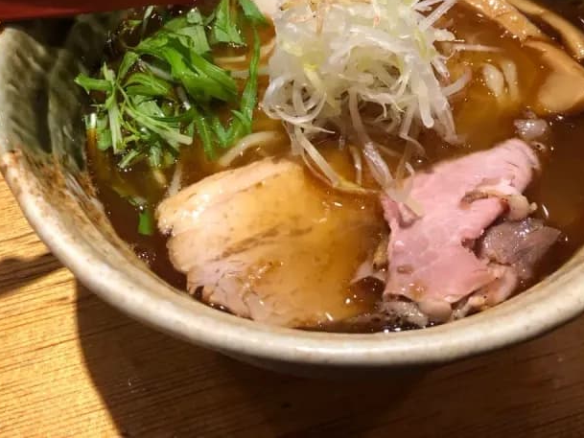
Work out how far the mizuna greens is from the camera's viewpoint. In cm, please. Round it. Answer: 33
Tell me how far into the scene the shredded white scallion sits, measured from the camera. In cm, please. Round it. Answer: 32
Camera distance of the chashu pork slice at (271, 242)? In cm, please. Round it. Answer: 30
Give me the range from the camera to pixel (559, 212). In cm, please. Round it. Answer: 31
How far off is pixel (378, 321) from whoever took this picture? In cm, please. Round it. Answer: 28
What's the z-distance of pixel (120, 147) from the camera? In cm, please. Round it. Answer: 32
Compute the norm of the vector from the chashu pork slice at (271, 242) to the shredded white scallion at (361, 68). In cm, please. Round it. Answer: 6
